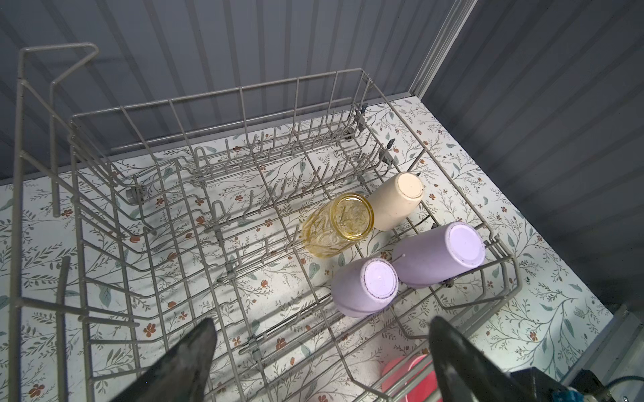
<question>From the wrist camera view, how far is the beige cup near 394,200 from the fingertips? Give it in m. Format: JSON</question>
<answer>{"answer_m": 0.307}</answer>
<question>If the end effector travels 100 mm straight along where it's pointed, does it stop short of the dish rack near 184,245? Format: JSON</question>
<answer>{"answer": true}</answer>
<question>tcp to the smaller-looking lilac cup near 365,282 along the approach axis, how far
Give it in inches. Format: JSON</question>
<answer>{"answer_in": 5.8}</answer>
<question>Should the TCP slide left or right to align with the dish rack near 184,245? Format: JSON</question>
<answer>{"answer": "left"}</answer>
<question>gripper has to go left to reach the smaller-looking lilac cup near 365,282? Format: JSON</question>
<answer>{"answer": false}</answer>
